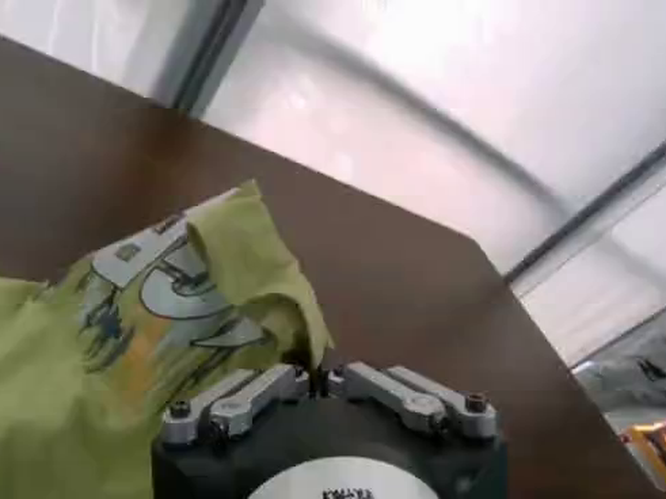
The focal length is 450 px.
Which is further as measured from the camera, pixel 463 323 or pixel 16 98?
pixel 463 323

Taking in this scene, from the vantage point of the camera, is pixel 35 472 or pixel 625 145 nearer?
pixel 35 472

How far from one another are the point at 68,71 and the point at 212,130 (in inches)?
7.06

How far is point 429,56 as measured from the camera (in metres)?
0.85

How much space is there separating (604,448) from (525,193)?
0.71m

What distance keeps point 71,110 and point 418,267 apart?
1.622 feet

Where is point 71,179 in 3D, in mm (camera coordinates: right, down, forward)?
(-229, -61, 371)

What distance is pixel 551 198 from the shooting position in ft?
4.15

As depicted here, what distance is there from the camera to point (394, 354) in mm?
486

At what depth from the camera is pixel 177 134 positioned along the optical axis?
0.52 metres

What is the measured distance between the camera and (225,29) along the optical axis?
0.69 m

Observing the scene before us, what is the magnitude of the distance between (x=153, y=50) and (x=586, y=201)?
118.6cm

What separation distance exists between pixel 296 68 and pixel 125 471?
0.71 metres

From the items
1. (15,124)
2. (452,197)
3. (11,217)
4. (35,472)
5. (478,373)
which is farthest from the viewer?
(452,197)

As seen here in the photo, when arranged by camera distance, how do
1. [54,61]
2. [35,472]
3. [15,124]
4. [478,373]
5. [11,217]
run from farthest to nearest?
[478,373] > [54,61] > [15,124] > [11,217] > [35,472]

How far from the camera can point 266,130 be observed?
2.814ft

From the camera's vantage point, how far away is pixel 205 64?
715 millimetres

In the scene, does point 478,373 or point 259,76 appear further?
point 259,76

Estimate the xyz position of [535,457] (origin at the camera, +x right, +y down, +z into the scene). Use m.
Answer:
(0.229, 0.237, 0.529)

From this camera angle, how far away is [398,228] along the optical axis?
28.85 inches

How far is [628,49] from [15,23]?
3.671 ft

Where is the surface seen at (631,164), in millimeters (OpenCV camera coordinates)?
(779, -222, 1243)

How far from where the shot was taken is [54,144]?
388 mm
